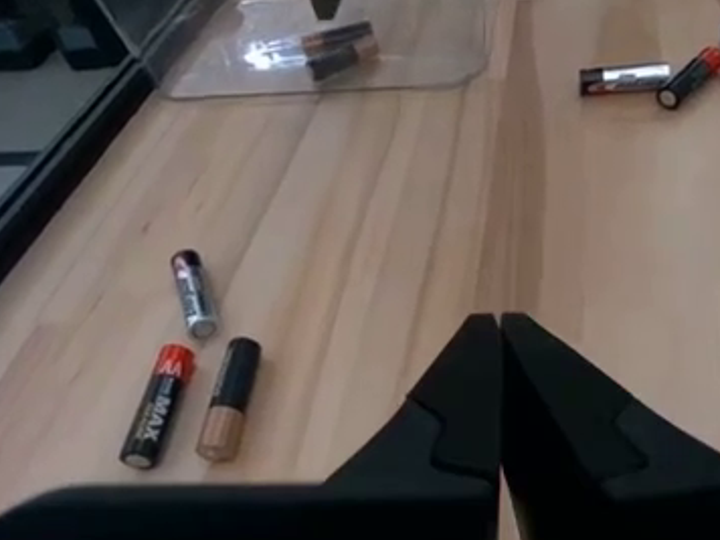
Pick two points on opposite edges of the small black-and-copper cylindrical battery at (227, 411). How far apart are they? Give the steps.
True size: about 4.8 cm
Edges: (214, 459), (248, 338)
Apparent size = sqrt((248 - 214)^2 + (459 - 338)^2) = 126 px
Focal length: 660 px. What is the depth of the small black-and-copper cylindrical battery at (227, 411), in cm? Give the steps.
Depth = focal length * true size / apparent size = 660 * 4.8 / 126 = 25.1 cm
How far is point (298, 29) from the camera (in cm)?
38.5
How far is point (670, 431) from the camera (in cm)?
6.6
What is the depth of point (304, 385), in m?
0.262
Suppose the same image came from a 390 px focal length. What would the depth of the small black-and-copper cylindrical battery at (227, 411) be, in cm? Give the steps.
Depth = focal length * true size / apparent size = 390 * 4.8 / 126 = 14.9 cm
